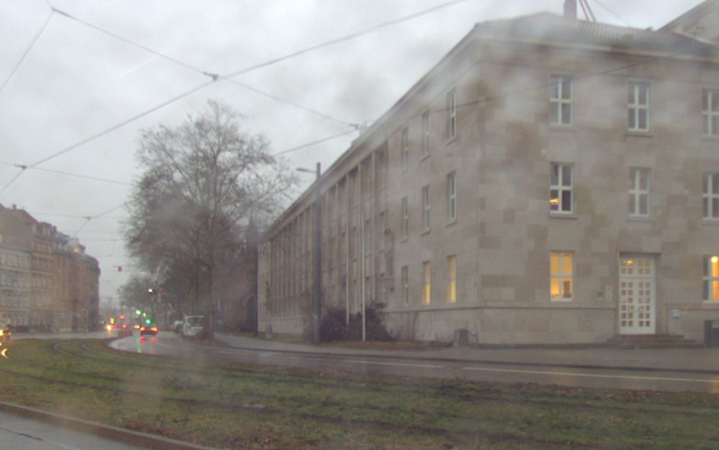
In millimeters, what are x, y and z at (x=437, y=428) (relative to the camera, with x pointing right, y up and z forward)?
(983, -2498, 9143)

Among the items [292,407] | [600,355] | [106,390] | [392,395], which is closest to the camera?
[292,407]

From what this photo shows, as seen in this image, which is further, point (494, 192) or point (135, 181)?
point (135, 181)

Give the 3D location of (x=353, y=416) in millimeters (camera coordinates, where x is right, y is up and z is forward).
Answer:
(-82, -2666, 10391)

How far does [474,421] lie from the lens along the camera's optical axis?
10.0m

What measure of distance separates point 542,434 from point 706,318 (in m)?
26.0

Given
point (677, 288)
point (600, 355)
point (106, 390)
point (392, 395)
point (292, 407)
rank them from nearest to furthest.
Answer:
point (292, 407) → point (392, 395) → point (106, 390) → point (600, 355) → point (677, 288)

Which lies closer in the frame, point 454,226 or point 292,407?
point 292,407

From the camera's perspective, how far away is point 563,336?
2961 centimetres

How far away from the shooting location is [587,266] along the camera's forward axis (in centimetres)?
3033

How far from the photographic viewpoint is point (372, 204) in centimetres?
4627

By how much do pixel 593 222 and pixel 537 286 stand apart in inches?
141

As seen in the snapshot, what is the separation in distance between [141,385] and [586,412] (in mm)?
10075

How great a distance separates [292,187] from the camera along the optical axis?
56.6 m

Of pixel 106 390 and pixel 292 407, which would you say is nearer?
pixel 292 407

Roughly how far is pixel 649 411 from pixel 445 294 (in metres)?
21.4

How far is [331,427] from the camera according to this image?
9.35 m

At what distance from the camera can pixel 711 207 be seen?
32363 millimetres

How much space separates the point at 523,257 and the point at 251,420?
2123cm

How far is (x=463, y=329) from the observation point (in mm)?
30292

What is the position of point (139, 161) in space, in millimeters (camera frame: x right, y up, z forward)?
(-15048, 4131, 50930)

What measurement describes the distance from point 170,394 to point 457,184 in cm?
1966

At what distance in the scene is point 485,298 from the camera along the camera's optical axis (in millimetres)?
29047
